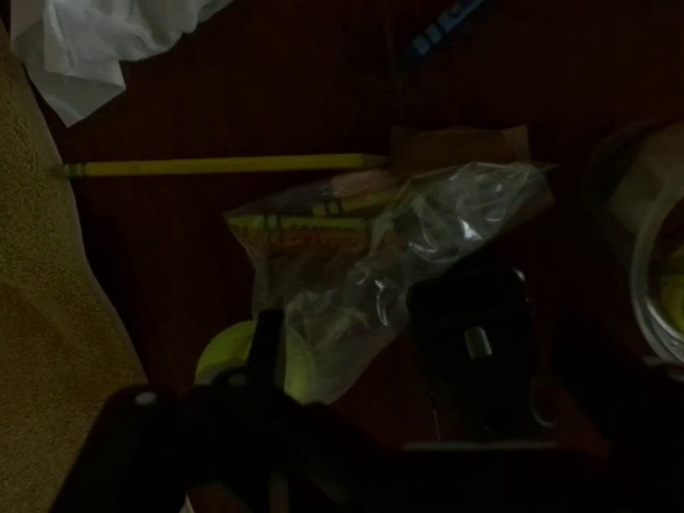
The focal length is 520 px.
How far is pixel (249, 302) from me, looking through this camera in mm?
299
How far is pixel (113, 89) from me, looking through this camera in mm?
256
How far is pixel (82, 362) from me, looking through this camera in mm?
310
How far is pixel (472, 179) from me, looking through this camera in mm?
217
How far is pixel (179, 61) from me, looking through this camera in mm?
251
